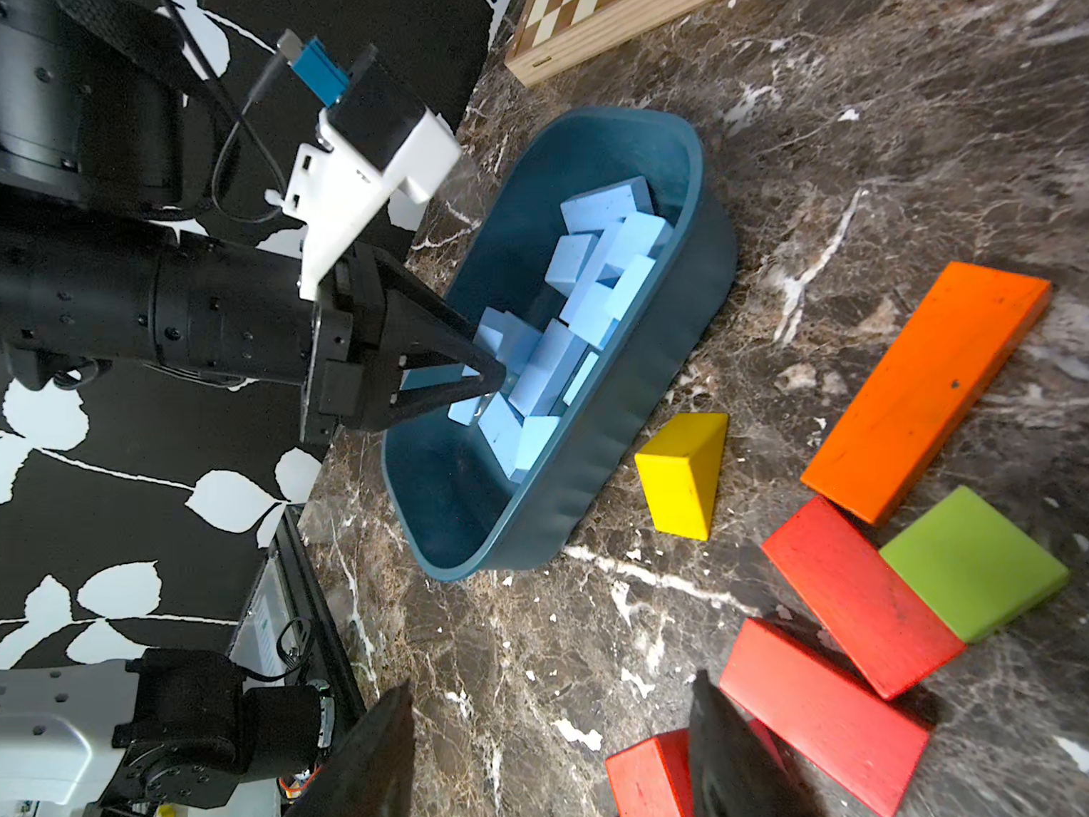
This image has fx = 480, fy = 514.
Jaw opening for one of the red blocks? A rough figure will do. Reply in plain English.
The real width of one of the red blocks is roughly 3 centimetres.
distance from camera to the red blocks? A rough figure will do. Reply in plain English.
The distance between the lens and the red blocks is 16 centimetres.
